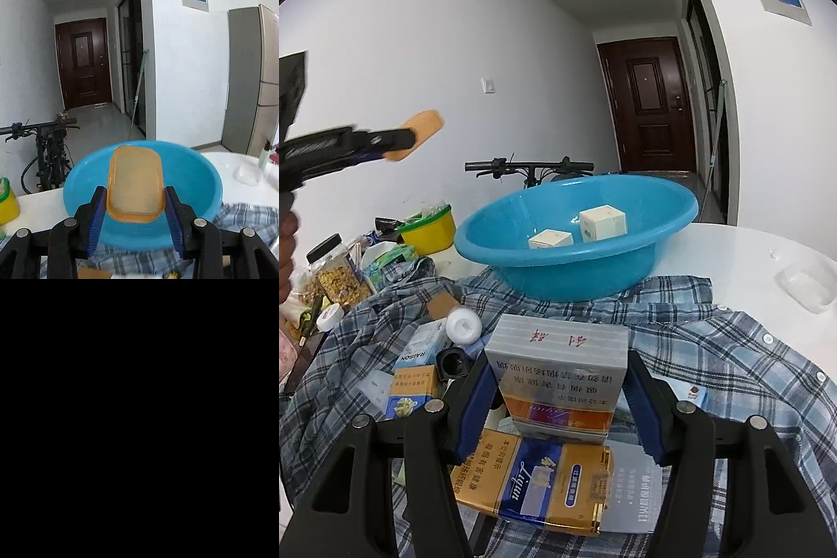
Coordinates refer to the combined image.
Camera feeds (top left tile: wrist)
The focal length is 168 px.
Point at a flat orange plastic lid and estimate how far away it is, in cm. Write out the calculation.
Location: (135, 184)
Endpoints: (107, 182), (163, 186)
Size in pixels = sqrt((163 - 107)^2 + (186 - 182)^2) = 56 px
Actual size: about 4.1 cm
Depth = focal length * actual size / size in pixels = 168 * 4.1 / 56 = 12.3 cm
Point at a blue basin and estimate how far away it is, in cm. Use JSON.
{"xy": [192, 178], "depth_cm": 41.1}
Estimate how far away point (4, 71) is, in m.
0.89
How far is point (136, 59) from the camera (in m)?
2.27
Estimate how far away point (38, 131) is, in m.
0.74
